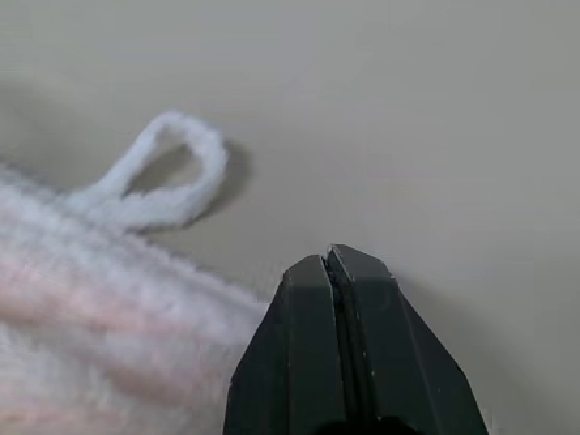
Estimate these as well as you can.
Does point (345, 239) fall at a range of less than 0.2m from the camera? Yes.
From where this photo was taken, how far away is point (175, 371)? 0.081m.
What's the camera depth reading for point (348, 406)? 0.061m.
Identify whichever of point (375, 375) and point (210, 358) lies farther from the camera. Point (210, 358).
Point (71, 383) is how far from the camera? 0.075m.
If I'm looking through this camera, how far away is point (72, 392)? 0.073m.
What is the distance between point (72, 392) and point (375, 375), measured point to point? 0.045m.
